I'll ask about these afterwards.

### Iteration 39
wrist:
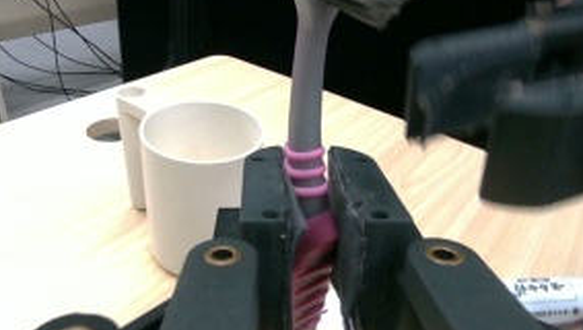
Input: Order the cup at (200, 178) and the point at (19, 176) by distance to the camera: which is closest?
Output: the cup at (200, 178)
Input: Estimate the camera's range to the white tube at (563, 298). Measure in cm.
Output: about 28.2 centimeters
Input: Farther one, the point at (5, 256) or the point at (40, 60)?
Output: the point at (40, 60)

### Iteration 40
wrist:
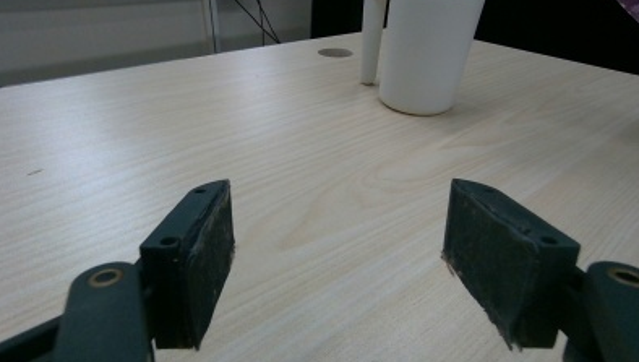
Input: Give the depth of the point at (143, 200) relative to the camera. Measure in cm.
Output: about 20.1 centimeters
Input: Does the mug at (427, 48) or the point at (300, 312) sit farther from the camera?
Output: the mug at (427, 48)
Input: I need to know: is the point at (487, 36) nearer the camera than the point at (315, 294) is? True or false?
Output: false
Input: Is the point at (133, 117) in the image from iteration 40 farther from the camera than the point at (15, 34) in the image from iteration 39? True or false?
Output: false
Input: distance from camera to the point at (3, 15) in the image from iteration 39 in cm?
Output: about 138.4 centimeters

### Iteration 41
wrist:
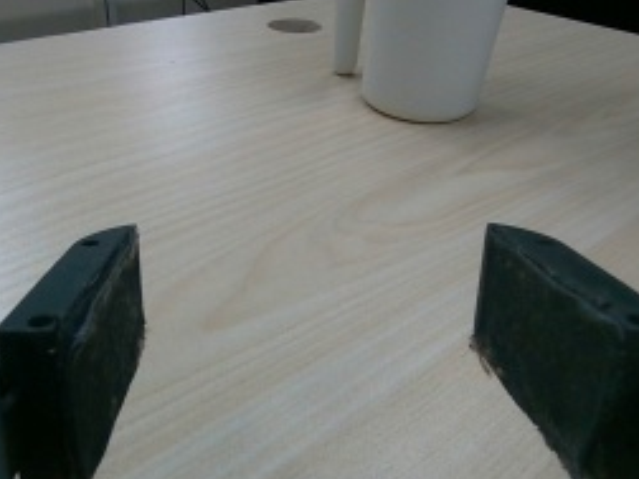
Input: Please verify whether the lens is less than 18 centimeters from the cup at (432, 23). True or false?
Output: false
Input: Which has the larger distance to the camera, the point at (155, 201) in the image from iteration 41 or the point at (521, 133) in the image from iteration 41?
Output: the point at (521, 133) in the image from iteration 41
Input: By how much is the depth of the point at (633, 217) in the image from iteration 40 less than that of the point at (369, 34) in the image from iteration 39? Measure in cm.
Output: 77.2 centimeters
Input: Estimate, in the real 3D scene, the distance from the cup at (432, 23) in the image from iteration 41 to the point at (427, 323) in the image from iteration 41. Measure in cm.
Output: about 17.0 centimeters
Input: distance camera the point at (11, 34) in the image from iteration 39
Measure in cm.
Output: about 142.7 centimeters
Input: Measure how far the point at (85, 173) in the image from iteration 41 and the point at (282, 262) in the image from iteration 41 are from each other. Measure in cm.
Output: about 11.0 centimeters
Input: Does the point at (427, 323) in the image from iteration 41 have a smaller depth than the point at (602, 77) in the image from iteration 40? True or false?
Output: true
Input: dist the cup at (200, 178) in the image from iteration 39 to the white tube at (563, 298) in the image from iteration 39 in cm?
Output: about 23.1 centimeters
